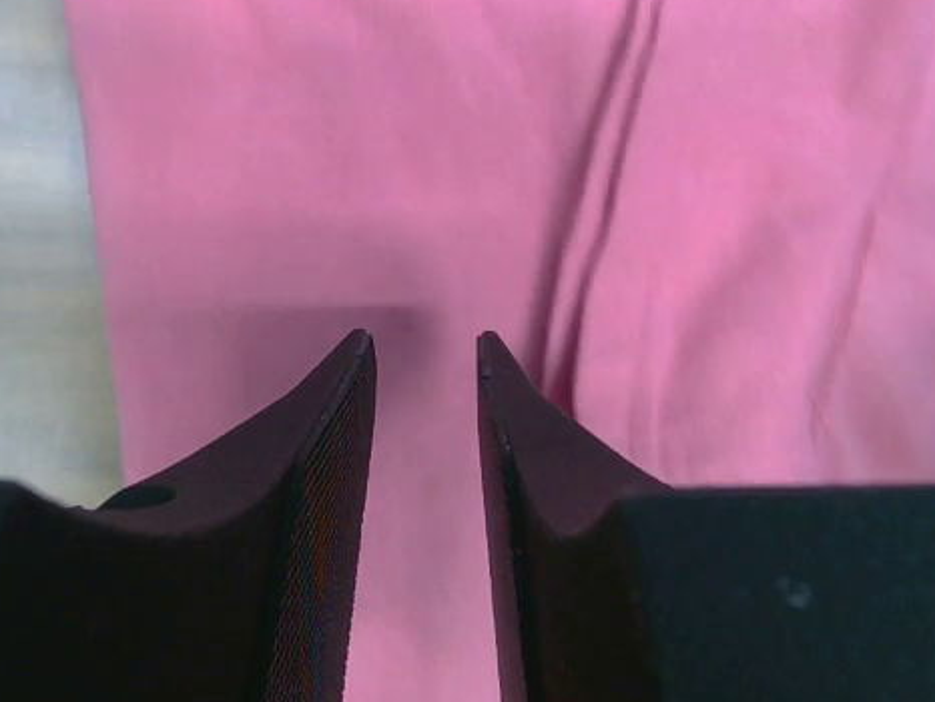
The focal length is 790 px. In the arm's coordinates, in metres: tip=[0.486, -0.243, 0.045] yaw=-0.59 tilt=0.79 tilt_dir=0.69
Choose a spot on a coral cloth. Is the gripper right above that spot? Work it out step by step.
Coral cloth: at (671, 73)
Spot straight below the gripper: (395, 325)
Error right in the image ≈ 0.063 m
Error up in the image ≈ 0.054 m
Image right, in the arm's axes = (cos(yaw), sin(yaw)) = (cos(-0.59), sin(-0.59)) = (0.831, -0.556)
Image up, in the arm's axes = (-sin(yaw), cos(yaw)) = (0.556, 0.831)
Move = error right * image right + error up * image up = 0.063 * (0.831, -0.556) + 0.054 * (0.556, 0.831) = (0.082, 0.010) m
Target = tip + move = (0.486, -0.243) + (0.082, 0.010) = (0.568, -0.233) m
Distance to move = sqrt(0.082^2 + 0.010^2) = 0.083 m
Lined up (within 0.02 m)? 0.083 >= 0.02, so no
